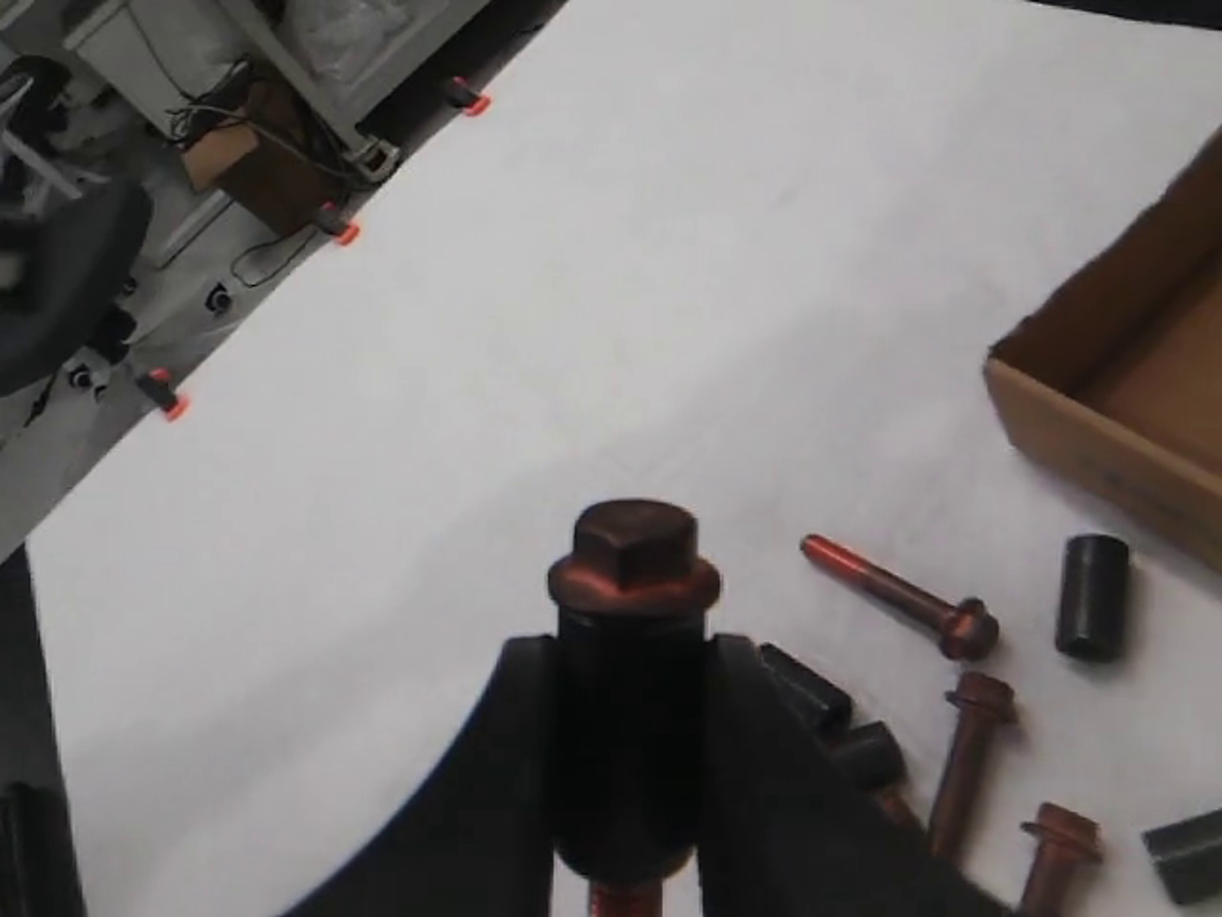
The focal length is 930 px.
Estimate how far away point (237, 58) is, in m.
2.466
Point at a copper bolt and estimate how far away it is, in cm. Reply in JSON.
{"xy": [1066, 835], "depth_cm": 24.0}
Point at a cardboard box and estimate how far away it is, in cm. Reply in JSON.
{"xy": [1104, 383], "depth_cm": 31.8}
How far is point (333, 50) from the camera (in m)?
2.463
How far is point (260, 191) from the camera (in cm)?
230.5
